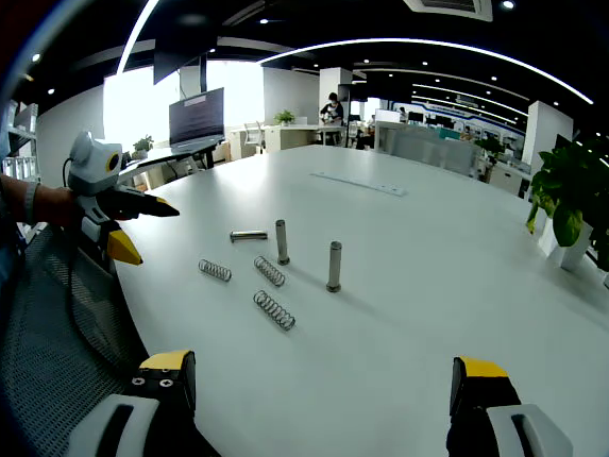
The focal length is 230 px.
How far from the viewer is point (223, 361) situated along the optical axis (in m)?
0.164

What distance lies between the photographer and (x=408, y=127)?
1197mm

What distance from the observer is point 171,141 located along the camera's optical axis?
0.978m

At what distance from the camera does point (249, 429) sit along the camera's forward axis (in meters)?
0.111

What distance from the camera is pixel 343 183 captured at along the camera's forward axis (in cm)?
60.0

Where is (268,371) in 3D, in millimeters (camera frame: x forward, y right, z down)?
(159, -32, 118)

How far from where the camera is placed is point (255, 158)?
37.90 inches

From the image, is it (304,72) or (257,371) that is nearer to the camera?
(257,371)

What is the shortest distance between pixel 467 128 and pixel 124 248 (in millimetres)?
6421

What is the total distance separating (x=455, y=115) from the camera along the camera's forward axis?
177.08 inches

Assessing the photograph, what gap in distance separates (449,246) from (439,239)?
0.022 m

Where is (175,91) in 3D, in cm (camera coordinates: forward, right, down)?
(304.4, -233.9, -253.0)

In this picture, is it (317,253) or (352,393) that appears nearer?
(352,393)

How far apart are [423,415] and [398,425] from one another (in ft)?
0.077

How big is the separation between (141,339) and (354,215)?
0.392 meters

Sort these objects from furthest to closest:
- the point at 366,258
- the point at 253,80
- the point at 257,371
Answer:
1. the point at 253,80
2. the point at 366,258
3. the point at 257,371

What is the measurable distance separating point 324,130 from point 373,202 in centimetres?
350.3

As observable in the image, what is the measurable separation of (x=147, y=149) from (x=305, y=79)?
4141mm

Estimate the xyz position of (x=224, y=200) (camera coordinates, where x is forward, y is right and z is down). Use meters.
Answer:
(0.510, -0.189, -0.069)

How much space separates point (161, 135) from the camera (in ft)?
10.483

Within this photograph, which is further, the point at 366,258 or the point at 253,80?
the point at 253,80

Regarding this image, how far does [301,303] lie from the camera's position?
229 millimetres

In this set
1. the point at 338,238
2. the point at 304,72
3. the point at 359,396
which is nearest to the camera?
the point at 359,396
